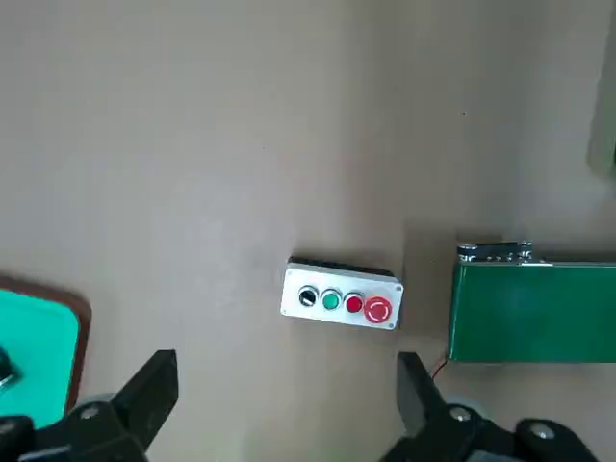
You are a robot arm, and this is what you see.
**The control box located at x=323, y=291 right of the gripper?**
Yes.

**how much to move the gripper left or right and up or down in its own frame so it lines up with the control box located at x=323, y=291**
Right: 0.022 m; down: 0.074 m.

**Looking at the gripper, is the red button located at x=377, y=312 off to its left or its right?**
Right.

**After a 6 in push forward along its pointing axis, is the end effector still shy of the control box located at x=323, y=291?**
Yes.

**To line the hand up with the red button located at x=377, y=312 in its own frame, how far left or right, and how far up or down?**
Right: 0.097 m; down: 0.100 m.

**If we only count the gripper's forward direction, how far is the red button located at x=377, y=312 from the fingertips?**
0.355 m.

